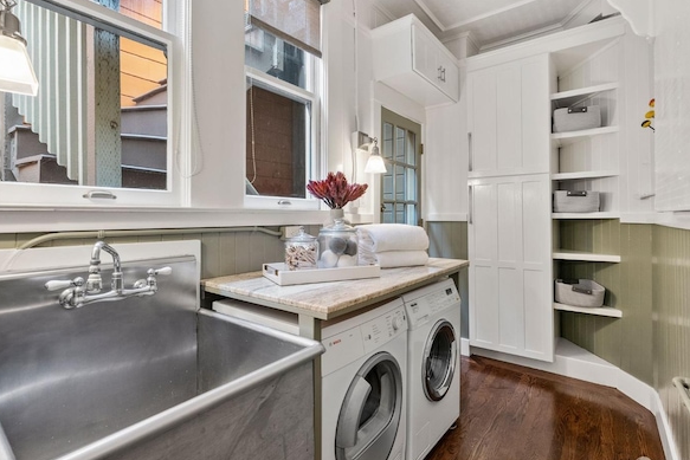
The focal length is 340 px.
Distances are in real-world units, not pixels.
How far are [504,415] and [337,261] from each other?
1.49m

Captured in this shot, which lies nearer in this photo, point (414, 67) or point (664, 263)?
point (664, 263)

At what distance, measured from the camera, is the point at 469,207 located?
2993 mm

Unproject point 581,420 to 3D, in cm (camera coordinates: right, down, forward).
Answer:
(140, 113, 209)

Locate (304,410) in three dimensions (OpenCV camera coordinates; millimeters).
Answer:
(-125, 555, 1056)

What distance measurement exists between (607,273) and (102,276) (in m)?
3.15

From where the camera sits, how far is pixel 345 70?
7.77ft

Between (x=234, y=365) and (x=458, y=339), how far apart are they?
1.29 m

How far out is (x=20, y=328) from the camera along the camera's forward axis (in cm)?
100

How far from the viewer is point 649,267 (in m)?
2.37

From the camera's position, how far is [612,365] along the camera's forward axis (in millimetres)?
2516

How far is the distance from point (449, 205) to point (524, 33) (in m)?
1.66

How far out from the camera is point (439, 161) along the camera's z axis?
3221 mm

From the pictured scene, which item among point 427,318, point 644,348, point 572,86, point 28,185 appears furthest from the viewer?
point 572,86

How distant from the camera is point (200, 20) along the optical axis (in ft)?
4.97

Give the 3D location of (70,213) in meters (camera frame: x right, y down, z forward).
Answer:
(-0.93, -0.06, 1.13)

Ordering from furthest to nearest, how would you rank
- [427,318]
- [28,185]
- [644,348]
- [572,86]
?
[572,86] > [644,348] > [427,318] > [28,185]

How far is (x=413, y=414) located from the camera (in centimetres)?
159

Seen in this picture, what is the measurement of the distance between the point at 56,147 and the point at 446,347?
1.99 metres

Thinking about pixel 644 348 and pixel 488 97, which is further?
pixel 488 97

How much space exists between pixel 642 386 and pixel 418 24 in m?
2.86

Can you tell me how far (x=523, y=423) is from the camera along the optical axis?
2043mm

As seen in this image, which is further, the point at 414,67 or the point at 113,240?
the point at 414,67
